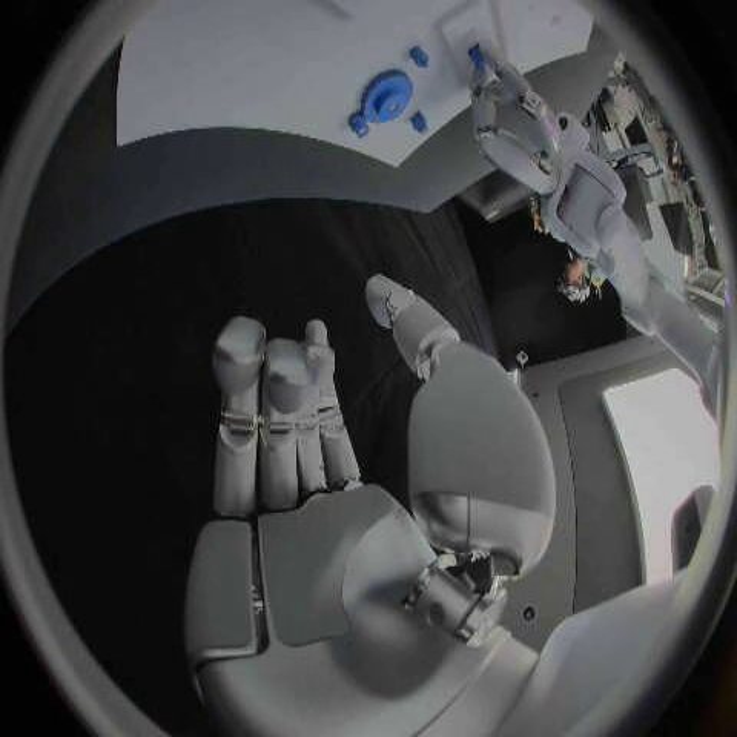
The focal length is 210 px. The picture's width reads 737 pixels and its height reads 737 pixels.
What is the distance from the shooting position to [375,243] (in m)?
0.900

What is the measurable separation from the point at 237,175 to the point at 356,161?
17.9 cm

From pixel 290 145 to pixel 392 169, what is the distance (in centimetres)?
22.5

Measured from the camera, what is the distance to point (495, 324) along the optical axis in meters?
2.771

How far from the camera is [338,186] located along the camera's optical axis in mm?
303

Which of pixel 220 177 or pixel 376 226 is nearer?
pixel 220 177

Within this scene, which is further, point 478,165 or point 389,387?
point 389,387

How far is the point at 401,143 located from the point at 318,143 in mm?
146

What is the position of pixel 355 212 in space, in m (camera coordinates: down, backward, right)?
(-0.547, -0.814, -0.028)

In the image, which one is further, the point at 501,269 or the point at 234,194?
the point at 501,269

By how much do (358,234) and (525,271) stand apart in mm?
2850

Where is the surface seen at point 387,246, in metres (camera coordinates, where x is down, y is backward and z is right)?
(-0.493, -0.974, 0.129)

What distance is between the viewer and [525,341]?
8.789 ft

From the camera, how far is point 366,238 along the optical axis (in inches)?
33.68

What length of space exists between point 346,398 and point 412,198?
53.3 cm

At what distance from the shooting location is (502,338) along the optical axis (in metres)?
2.802

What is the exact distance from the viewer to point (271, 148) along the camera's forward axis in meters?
0.162

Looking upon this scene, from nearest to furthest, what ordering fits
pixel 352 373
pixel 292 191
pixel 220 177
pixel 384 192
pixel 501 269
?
pixel 220 177 < pixel 292 191 < pixel 384 192 < pixel 352 373 < pixel 501 269

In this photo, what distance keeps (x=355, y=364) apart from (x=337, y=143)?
1.878 feet

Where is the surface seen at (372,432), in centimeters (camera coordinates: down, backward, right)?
(18.1, -72.9, 3.7)

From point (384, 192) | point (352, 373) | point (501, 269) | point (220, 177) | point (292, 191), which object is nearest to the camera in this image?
point (220, 177)

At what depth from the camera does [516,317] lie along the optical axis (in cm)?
260.0

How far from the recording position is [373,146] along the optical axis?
237 mm
